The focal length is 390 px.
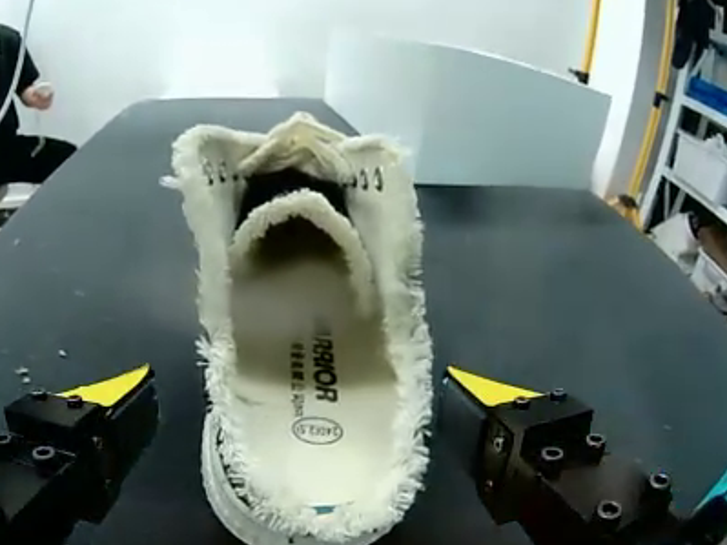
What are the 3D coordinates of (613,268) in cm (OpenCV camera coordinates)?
(23.3, 0.2, 30.2)

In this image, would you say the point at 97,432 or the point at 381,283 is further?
the point at 381,283

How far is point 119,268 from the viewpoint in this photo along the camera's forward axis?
0.674 feet

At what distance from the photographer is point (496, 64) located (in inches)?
12.65

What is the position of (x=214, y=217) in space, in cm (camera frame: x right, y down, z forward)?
(-4.9, -1.8, 12.0)

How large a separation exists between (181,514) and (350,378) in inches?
3.25

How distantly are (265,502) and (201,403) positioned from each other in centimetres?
7.7

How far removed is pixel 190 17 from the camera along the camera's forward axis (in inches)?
44.18

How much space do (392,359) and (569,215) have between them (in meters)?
0.352

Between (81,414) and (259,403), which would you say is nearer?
(81,414)

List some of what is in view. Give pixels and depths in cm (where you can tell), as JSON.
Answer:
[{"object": "pale insole", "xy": [301, 358], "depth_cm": 14.5}, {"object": "shoe", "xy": [297, 267]}]

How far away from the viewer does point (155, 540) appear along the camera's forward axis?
95mm

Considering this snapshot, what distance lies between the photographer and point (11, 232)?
0.687 ft

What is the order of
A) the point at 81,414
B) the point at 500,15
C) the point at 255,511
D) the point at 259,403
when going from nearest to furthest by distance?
the point at 81,414, the point at 255,511, the point at 259,403, the point at 500,15

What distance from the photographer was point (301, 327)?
15.1cm

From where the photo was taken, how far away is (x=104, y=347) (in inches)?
6.18

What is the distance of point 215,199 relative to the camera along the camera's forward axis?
0.416 feet

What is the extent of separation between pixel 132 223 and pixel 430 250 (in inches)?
8.84
